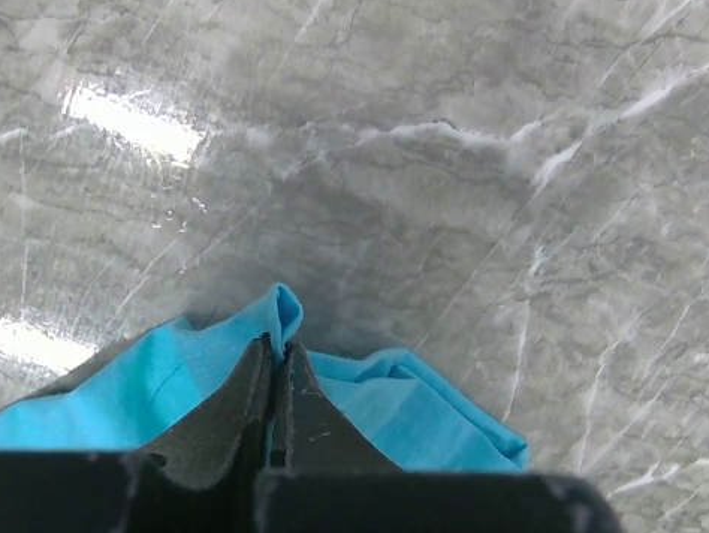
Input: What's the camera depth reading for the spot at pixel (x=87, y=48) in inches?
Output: 6.8 inches
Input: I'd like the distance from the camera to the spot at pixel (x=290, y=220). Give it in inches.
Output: 7.6 inches
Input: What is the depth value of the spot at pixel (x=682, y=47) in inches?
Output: 8.3 inches
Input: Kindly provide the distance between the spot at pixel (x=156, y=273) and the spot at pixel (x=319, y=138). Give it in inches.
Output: 2.7 inches
